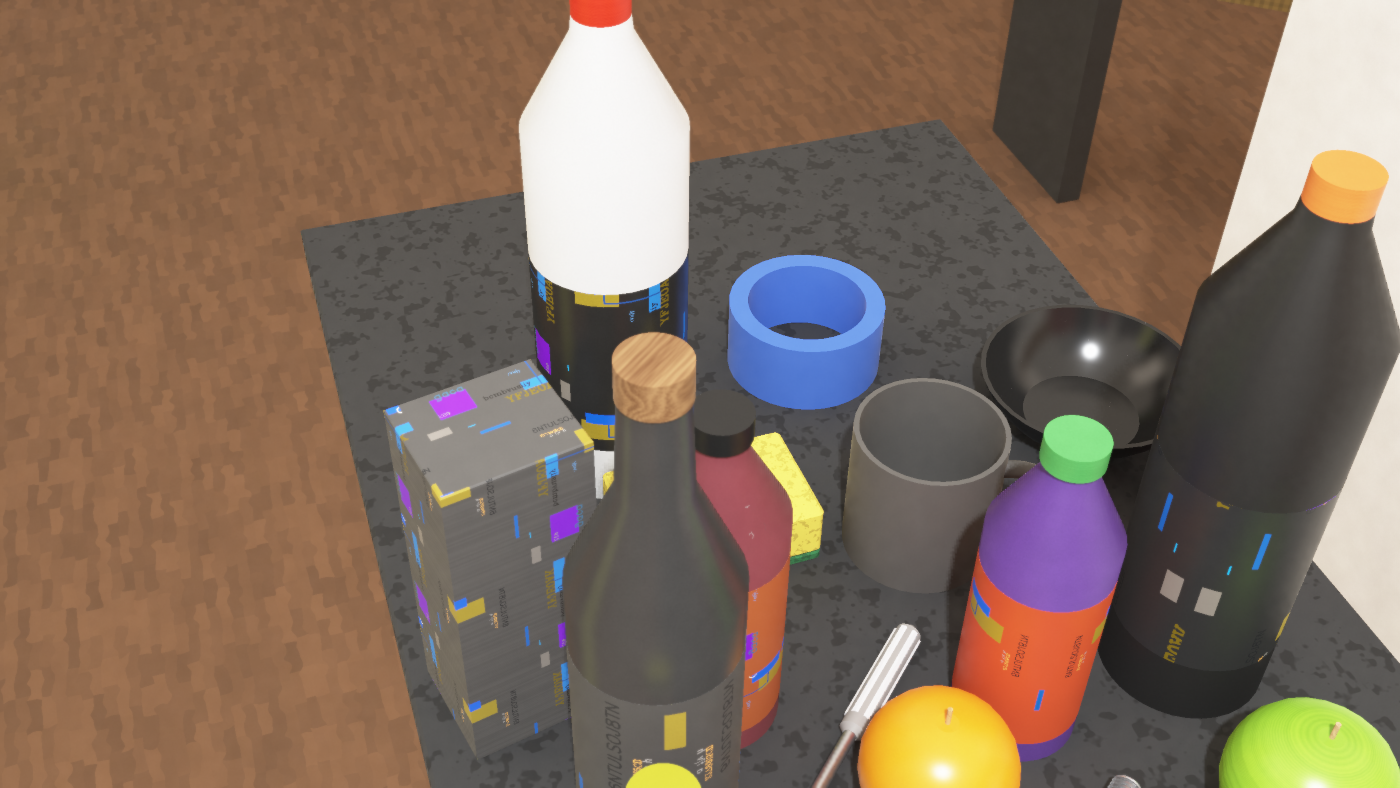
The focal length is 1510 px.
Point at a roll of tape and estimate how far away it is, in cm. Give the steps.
Position in the image: (805, 361)
Endpoints: (728, 327), (881, 337)
Span in pixels = sqrt((881 - 728)^2 + (337 - 327)^2) = 153 px
Actual span: about 9.6 cm
Depth = focal length * actual span / span in pixels = 1510 * 9.6 / 153 = 94.7 cm
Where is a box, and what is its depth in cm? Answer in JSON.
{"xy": [493, 544], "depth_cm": 67.4}
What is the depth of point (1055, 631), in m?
0.701
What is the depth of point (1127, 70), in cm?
305.5
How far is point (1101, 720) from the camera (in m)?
0.790
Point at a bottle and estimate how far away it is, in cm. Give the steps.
Position in the image: (1043, 588)
Endpoints: (975, 566), (1109, 605)
Span in pixels = sqrt((1109 - 975)^2 + (605 - 566)^2) = 140 px
Actual span: about 6.3 cm
Depth = focal length * actual span / span in pixels = 1510 * 6.3 / 140 = 68.0 cm
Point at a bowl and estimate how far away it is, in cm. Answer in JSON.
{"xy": [1081, 372], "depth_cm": 98.7}
